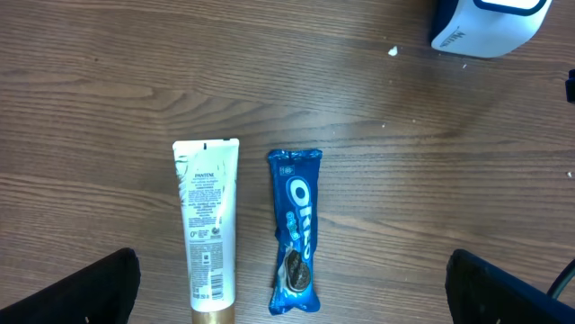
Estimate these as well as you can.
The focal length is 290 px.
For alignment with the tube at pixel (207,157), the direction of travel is left.
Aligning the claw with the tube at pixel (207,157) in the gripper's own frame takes 3.7 in to the left and 2.8 in down.
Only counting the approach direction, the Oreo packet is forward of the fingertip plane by 8.8 in.
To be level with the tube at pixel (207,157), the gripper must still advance 9.3 in.
